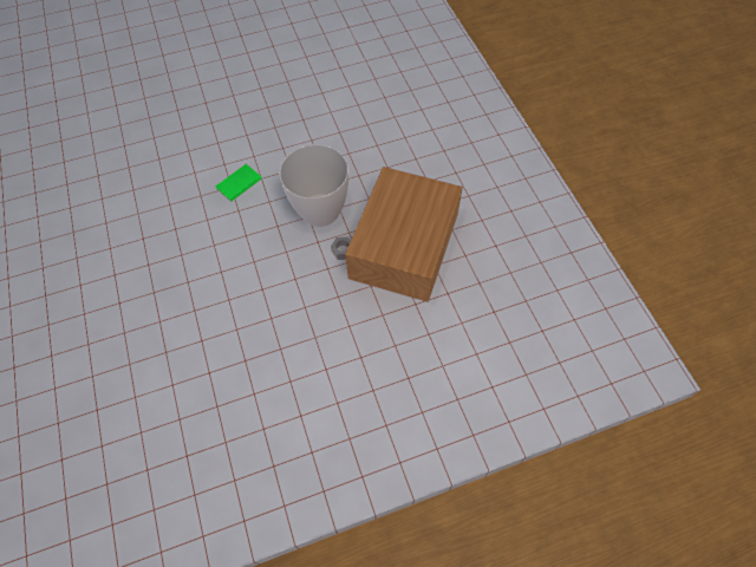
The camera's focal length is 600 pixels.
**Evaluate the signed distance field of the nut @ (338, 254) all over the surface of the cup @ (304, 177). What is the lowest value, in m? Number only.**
0.025

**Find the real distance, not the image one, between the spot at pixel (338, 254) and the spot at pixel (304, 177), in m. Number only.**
0.118

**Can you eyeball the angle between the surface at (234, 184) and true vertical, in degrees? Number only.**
90

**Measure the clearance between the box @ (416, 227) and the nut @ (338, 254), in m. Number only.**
0.007

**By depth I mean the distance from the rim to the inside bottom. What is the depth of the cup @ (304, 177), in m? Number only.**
0.079

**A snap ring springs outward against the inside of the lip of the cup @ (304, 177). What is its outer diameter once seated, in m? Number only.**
0.082

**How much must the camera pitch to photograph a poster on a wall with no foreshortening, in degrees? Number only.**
61

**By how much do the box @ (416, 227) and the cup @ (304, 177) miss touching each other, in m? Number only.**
0.030

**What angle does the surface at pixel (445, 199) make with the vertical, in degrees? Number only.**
90

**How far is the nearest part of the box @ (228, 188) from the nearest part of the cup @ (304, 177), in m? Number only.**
0.069

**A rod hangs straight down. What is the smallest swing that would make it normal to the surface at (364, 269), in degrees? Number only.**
90

